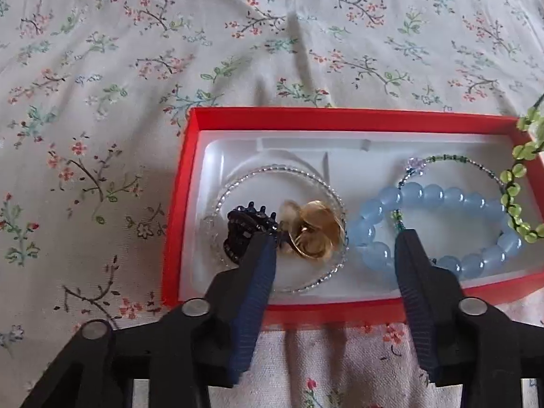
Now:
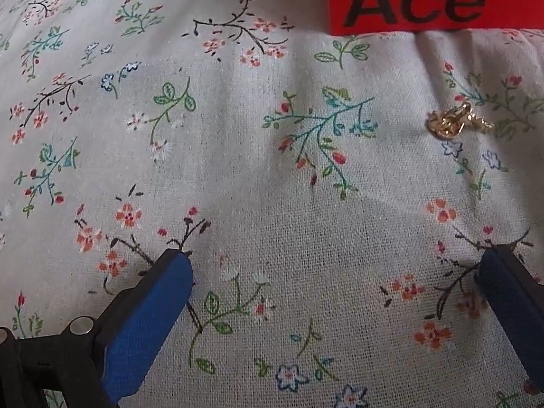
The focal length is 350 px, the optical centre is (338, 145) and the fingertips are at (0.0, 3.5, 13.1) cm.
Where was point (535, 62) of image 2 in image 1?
[405, 388]
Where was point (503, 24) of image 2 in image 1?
[389, 321]
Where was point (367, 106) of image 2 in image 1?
out of view
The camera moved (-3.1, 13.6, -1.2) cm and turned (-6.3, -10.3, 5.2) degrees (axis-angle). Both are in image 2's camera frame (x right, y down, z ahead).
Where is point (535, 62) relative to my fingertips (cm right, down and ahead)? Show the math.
Same point in image 1: (405, 388)
Lens distortion: too large to triangulate
Depth ≈ 15.2 cm
Right of the camera ≈ 9.8 cm
Down from the camera ≈ -4.2 cm
Offset = (right, down, depth) − fingertips = (9.8, -4.2, 15.2) − (0.0, 3.5, 13.1) = (9.8, -7.7, 2.1) cm
Between the fingers? no
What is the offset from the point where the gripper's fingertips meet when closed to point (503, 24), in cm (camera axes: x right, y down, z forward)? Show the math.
Same point in image 1: (389, 321)
Lens distortion: too large to triangulate
Depth ≈ 17.1 cm
Right of the camera ≈ 9.2 cm
Down from the camera ≈ -6.7 cm
Offset = (right, down, depth) − fingertips = (9.2, -6.7, 17.1) − (0.0, 3.5, 13.1) = (9.2, -10.2, 4.0) cm
Between the fingers? no
